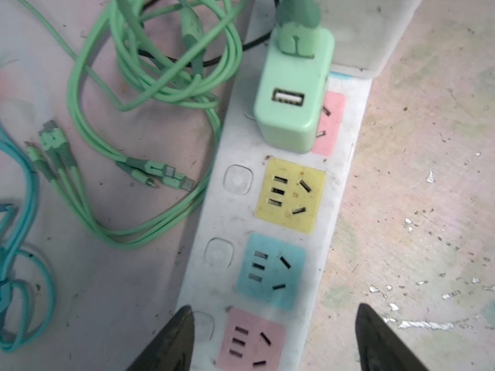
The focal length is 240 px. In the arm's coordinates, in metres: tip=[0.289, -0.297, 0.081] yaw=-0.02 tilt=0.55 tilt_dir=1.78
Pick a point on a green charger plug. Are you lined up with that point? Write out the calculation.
Green charger plug: at (287, 106)
Spot straight below the gripper: (280, 279)
Gap right in the picture ≈ 0.007 m
Gap up in the picture ≈ 0.075 m
Picture right, in the arm's axes = (cos(yaw), sin(yaw)) = (cos(-0.02), sin(-0.02)) = (1.000, -0.020)
Picture up, in the arm's axes = (-sin(yaw), cos(yaw)) = (0.020, 1.000)
Move = gap right · picture right + gap up · picture up = 0.007 · (1.000, -0.020) + 0.075 · (0.020, 1.000) = (0.009, 0.075) m
New position = tip + move = (0.289, -0.297) + (0.009, 0.075) = (0.298, -0.222) m
Length of the move = √(0.009² + 0.075²) = 0.076 m
Lined up (within 0.02 m)? 0.076 ≥ 0.02, so no
